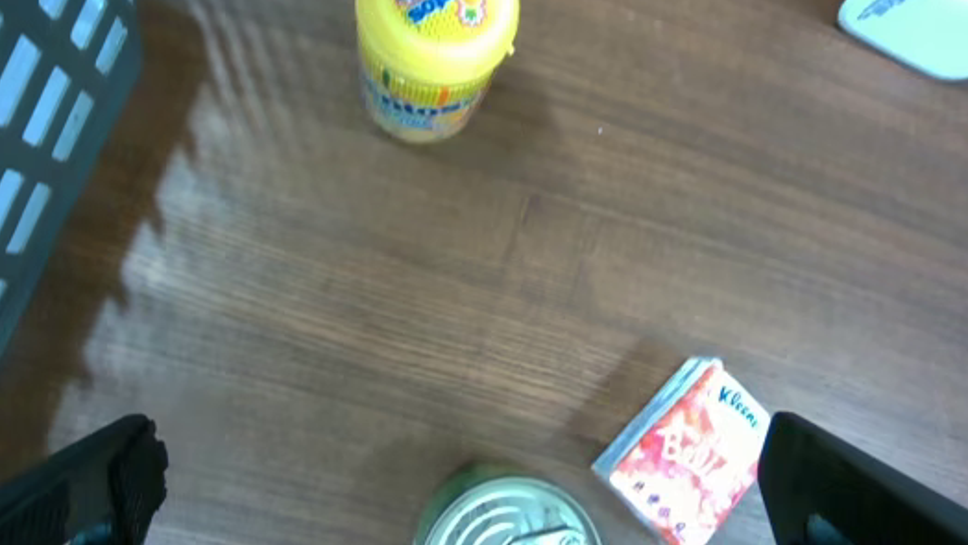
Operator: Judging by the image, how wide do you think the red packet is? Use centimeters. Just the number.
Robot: 7.1
